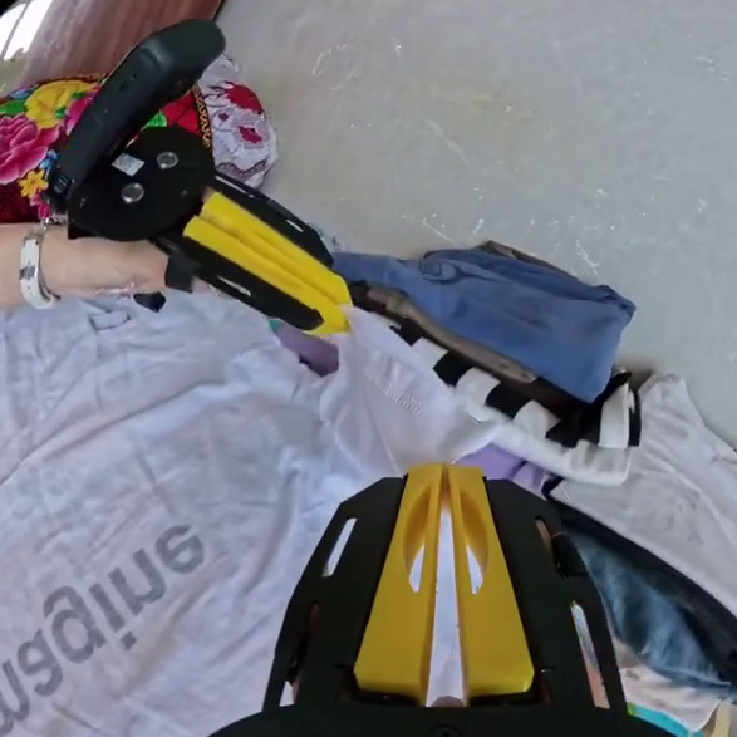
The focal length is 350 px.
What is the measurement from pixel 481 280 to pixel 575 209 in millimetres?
192

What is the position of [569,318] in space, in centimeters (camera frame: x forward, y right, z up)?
(29.9, 18.3, 5.6)

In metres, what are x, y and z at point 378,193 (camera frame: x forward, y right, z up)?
(0.619, 0.006, 0.314)

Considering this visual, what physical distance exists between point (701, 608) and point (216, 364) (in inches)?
18.26

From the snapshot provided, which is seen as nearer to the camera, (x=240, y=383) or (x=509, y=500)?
(x=509, y=500)

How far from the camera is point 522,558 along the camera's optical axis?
0.07 meters

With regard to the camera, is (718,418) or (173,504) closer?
(173,504)

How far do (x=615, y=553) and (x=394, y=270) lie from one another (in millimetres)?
310

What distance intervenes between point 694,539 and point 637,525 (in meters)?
0.05

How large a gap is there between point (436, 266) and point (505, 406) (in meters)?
0.19

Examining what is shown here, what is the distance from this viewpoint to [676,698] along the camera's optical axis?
12.8 cm

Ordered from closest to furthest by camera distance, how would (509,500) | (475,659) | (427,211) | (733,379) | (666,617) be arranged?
(475,659) < (509,500) < (666,617) < (733,379) < (427,211)

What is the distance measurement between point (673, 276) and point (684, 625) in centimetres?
39.0

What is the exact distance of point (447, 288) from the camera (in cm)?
32.8

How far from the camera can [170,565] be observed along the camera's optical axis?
0.641 ft

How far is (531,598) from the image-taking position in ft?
0.18

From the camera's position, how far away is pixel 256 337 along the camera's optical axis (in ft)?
1.28

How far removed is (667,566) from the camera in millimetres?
156

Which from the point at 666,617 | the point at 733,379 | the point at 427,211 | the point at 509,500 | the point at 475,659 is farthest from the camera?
the point at 427,211

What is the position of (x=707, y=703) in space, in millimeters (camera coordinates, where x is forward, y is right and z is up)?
(111, 304, -286)

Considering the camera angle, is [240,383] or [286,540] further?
[240,383]

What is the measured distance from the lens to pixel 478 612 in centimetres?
5.6

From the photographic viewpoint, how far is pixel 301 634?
0.06 metres
